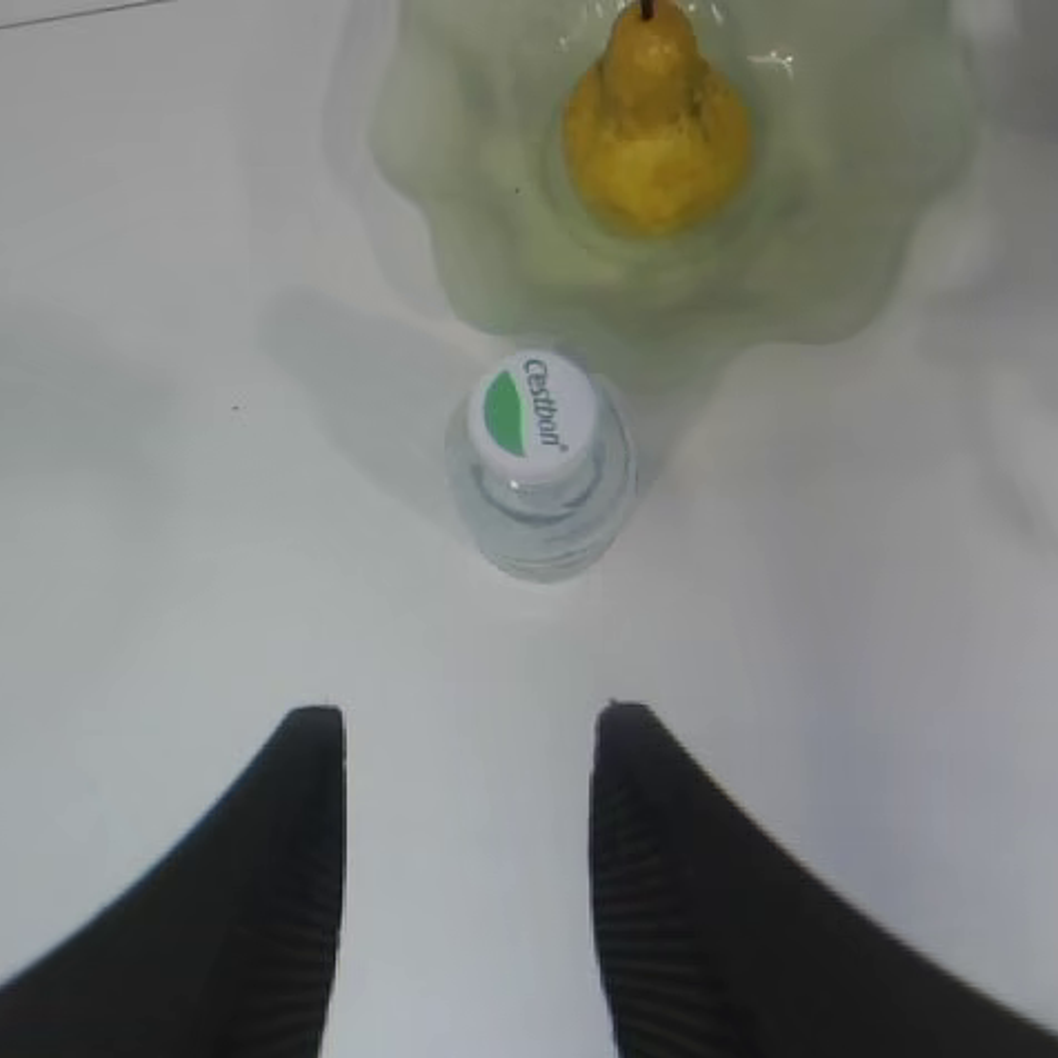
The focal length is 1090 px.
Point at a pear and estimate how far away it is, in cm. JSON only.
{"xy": [654, 121], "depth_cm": 39.1}
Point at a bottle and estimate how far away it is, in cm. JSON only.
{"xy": [541, 456], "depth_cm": 26.2}
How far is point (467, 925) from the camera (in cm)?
41.3
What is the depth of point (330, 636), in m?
0.44
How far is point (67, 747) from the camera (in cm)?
44.0
